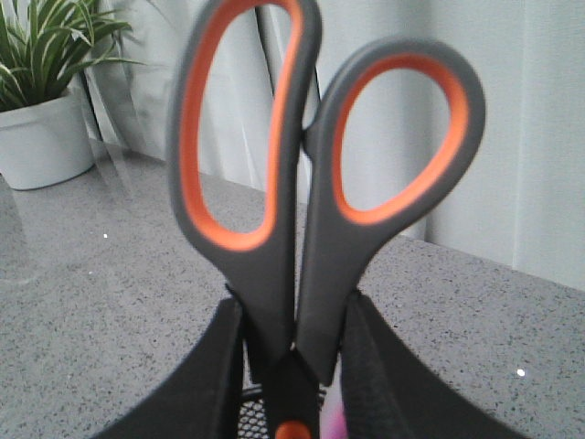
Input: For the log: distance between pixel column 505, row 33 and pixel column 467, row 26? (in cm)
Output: 3.8
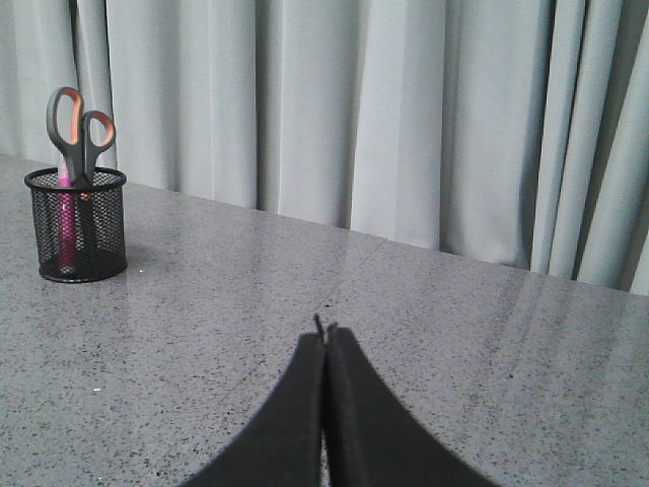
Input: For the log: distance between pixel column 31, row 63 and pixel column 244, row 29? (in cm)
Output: 43.4
